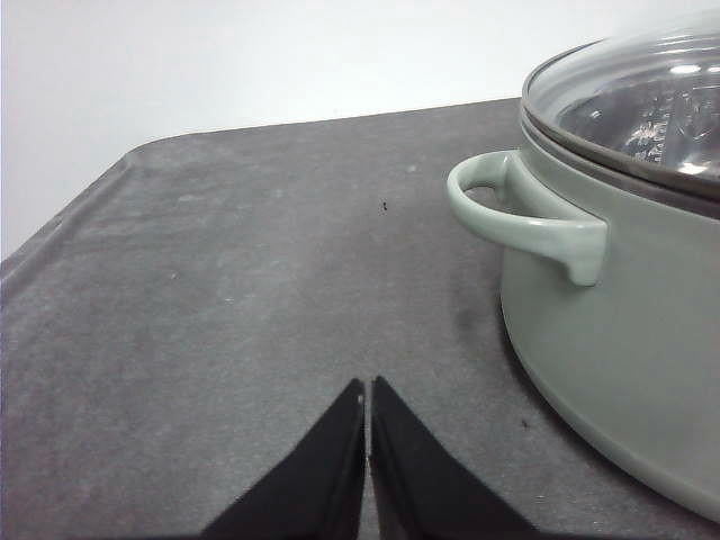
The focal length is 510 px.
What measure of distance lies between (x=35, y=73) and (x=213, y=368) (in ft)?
1.991

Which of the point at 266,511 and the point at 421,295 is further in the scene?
the point at 421,295

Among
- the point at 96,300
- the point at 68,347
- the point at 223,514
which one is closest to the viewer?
the point at 223,514

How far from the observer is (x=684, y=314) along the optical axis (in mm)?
155

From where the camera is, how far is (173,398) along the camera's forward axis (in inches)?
11.89

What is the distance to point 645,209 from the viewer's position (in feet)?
0.500

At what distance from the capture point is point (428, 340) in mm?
318

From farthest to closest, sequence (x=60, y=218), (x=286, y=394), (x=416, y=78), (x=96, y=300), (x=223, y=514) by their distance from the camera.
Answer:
(x=416, y=78), (x=60, y=218), (x=96, y=300), (x=286, y=394), (x=223, y=514)

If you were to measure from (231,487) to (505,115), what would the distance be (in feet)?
1.855

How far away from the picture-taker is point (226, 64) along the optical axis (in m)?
0.681

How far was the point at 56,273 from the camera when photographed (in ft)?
1.450

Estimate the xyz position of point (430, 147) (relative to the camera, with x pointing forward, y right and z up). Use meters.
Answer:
(0.598, 0.065, 0.142)

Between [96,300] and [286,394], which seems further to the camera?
[96,300]

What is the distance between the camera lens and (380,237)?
43.2 centimetres

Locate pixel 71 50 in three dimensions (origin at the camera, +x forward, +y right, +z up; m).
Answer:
(0.673, -0.398, 0.288)

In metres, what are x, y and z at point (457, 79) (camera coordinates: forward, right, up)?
(0.690, 0.111, 0.256)

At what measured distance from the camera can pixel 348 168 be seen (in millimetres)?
575

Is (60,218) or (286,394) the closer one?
(286,394)

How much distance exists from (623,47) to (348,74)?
0.458 m

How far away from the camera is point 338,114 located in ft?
2.343

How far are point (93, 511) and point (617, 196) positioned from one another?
10.43 inches

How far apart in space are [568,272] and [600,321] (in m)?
0.022

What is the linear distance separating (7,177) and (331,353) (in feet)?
2.304
